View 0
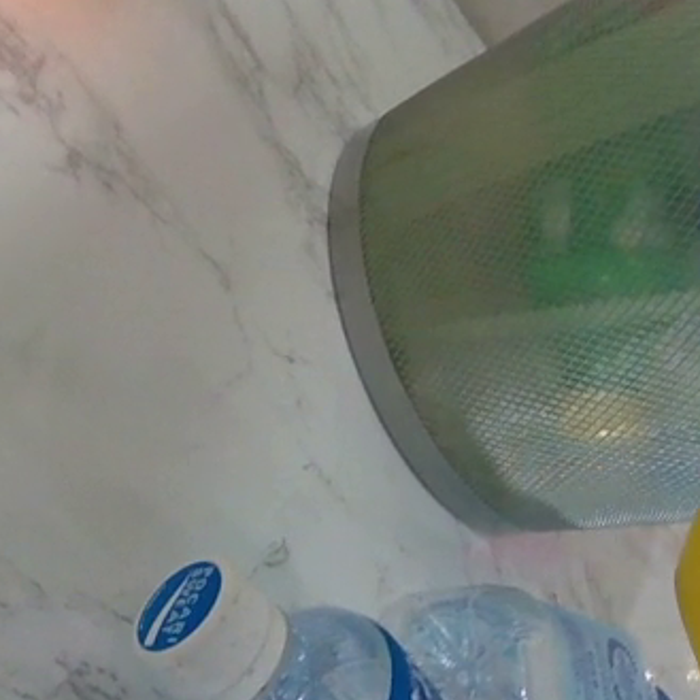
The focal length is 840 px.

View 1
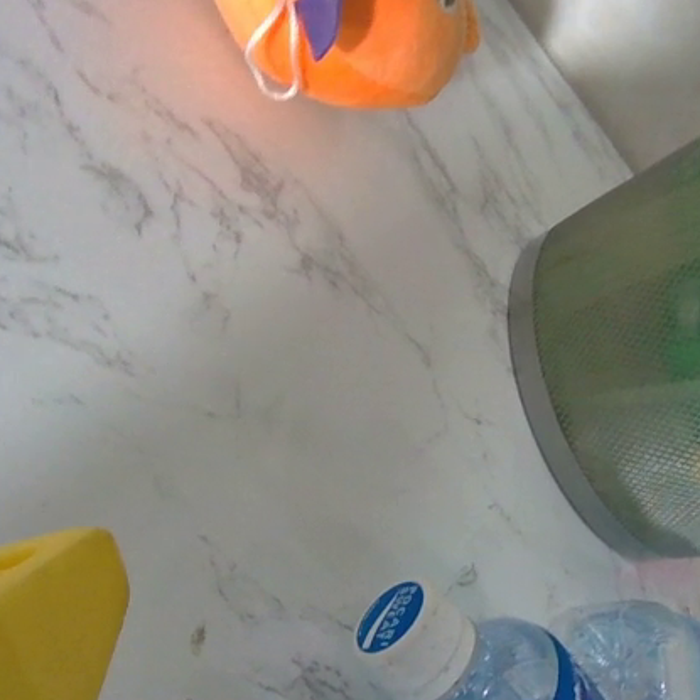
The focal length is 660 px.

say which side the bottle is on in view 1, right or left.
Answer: right
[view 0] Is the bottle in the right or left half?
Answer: right
